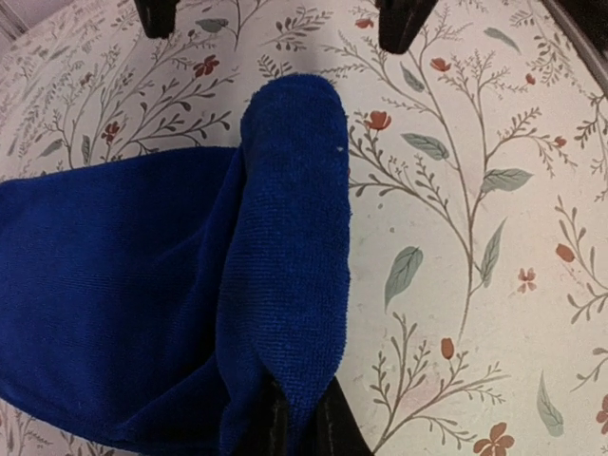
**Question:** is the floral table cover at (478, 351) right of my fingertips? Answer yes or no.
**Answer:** Yes.

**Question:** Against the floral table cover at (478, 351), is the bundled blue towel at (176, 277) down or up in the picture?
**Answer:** Up.

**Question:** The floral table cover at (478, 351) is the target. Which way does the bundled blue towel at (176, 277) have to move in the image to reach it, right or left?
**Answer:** Right.

